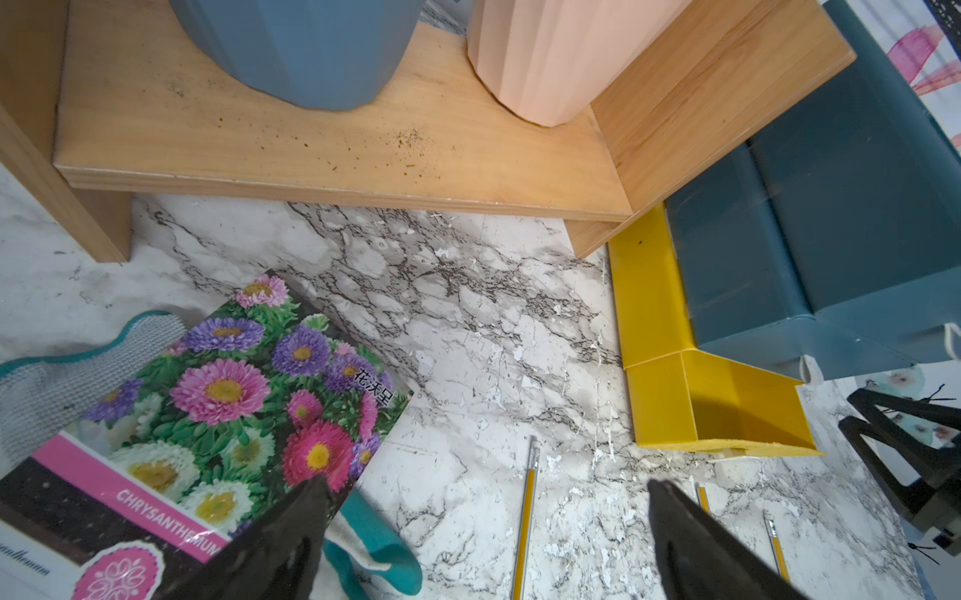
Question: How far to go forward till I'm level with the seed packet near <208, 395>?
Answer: 6.5 cm

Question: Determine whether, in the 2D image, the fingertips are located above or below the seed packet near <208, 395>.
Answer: below

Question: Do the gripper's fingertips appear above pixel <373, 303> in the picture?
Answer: no

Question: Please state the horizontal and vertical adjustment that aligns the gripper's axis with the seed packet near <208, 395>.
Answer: left 13.4 cm; down 2.2 cm

